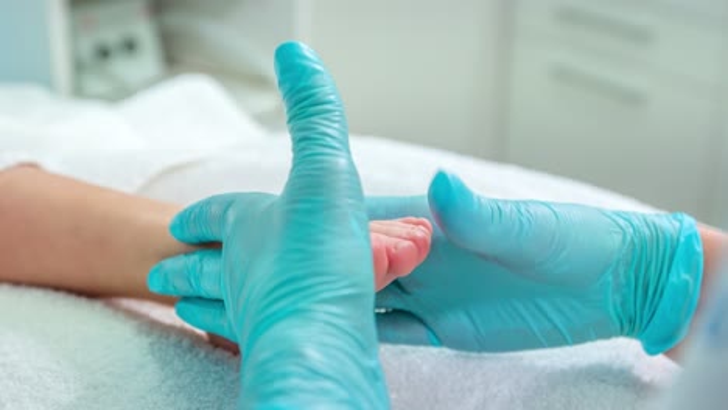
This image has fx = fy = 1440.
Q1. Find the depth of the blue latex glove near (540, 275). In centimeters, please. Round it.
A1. Approx. 80cm

